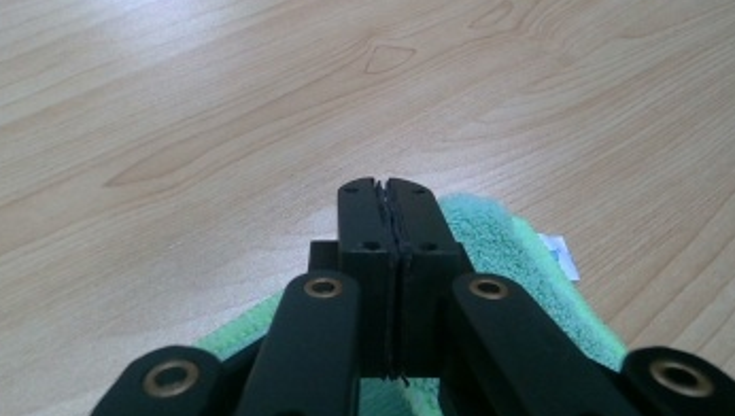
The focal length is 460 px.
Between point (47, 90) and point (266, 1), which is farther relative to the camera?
point (266, 1)

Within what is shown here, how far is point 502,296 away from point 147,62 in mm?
196

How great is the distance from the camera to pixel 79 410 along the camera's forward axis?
141 mm

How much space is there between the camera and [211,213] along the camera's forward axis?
17.9cm

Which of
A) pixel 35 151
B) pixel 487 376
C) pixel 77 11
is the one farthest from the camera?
pixel 77 11

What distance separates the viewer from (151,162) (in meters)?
0.185

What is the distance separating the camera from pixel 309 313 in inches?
2.78

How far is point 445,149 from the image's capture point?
21.1 cm

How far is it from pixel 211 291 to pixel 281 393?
0.120 metres

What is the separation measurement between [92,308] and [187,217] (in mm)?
46

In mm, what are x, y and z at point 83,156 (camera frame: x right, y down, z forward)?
(-114, -21, 181)

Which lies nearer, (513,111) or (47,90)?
(47,90)

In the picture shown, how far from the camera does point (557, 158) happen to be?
0.220 m

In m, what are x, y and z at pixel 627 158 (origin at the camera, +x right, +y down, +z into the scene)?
(0.125, -0.024, 0.227)

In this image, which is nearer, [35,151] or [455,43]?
[35,151]

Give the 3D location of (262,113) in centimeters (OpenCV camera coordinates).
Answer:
(-4.7, -4.2, 20.4)

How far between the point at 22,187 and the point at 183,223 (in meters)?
0.063

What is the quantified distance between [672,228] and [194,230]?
0.682 ft

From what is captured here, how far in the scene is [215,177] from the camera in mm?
186

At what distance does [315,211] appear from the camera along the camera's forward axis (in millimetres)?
187

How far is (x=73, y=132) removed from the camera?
18.5cm

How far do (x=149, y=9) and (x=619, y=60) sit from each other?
24.6 cm

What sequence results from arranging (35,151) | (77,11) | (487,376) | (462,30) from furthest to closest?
(462,30), (77,11), (35,151), (487,376)
